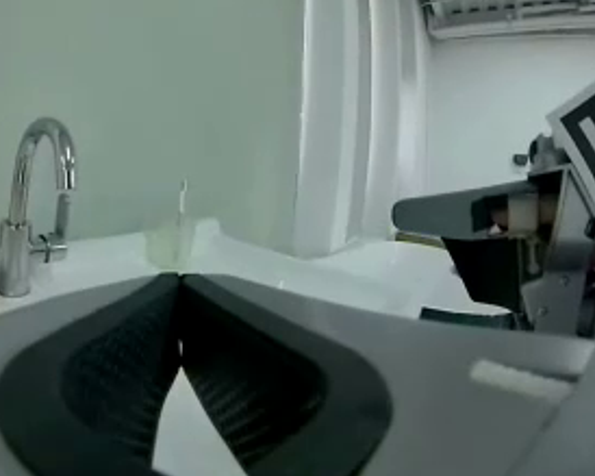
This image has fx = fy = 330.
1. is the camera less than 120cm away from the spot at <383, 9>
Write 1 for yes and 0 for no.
0
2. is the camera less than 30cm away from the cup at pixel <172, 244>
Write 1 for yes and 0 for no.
0
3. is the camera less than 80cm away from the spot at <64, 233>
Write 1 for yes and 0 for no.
1
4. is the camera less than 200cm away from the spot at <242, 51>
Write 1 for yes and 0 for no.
1
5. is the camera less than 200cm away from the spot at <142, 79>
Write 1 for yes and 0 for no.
1
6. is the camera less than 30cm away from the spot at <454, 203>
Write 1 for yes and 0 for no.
1
